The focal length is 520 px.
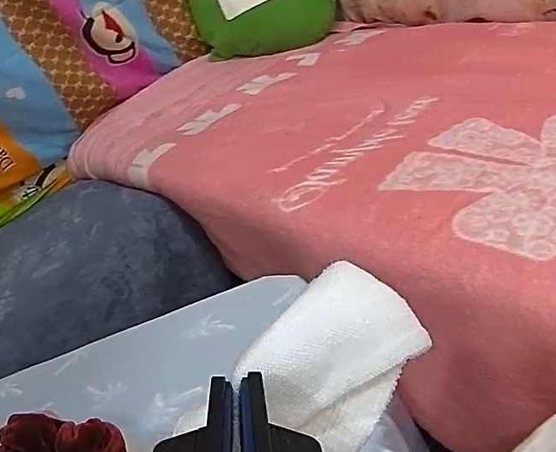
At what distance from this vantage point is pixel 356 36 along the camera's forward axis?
112.1cm

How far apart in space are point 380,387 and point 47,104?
107.1 centimetres

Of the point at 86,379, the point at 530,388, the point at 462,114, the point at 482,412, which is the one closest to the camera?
the point at 530,388

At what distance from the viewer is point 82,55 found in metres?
1.06

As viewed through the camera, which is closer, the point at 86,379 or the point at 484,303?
the point at 484,303

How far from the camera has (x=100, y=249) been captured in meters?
0.81

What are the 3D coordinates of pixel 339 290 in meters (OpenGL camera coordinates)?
(0.018, -0.018, -0.150)

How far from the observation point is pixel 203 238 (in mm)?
885

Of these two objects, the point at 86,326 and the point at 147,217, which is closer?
the point at 86,326

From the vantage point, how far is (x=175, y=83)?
3.854 ft

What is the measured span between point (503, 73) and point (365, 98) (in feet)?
0.71

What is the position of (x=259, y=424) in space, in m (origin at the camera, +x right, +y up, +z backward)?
(-0.003, -0.039, -0.099)

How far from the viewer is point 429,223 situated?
466mm

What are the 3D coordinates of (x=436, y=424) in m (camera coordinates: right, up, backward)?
(0.170, -0.205, -0.509)

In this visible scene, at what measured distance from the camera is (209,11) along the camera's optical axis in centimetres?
121.2

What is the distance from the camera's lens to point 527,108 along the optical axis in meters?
0.59

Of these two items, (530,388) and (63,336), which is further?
(63,336)

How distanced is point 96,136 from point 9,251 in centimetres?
32.0

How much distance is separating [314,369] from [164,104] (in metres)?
1.03

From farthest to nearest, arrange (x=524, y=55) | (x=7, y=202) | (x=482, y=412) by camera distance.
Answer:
(x=7, y=202) → (x=524, y=55) → (x=482, y=412)

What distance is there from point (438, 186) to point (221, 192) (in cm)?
29.9

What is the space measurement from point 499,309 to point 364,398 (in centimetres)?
28.7

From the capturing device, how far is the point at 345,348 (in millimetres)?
143
